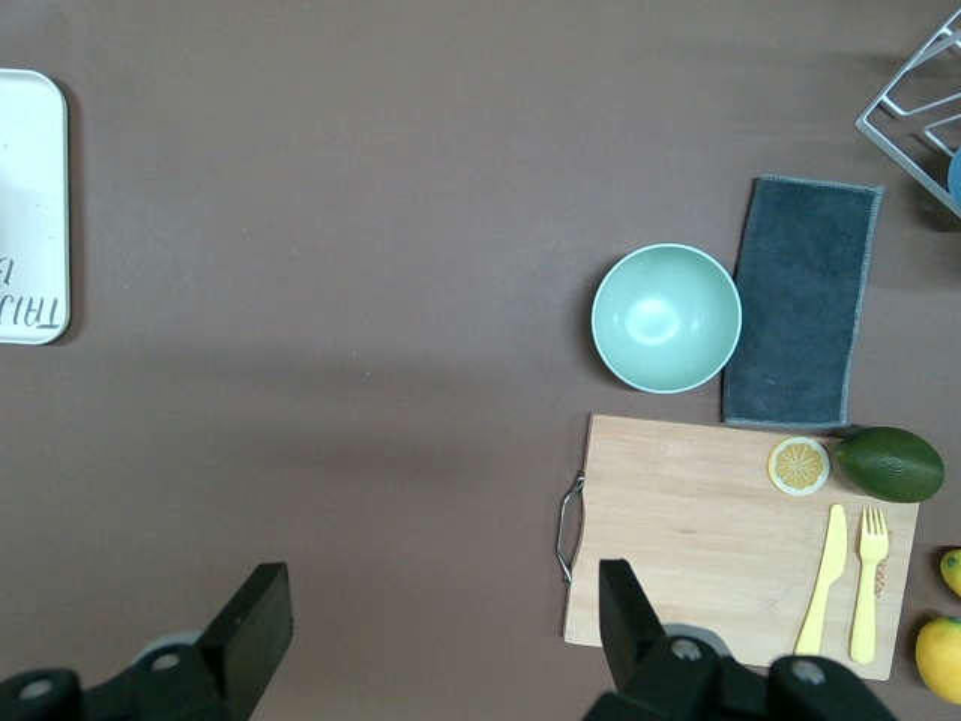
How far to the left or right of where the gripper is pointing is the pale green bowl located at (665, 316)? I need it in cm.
18.9 right
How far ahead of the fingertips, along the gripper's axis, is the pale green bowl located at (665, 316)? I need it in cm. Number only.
40.0
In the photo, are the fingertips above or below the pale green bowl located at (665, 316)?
below
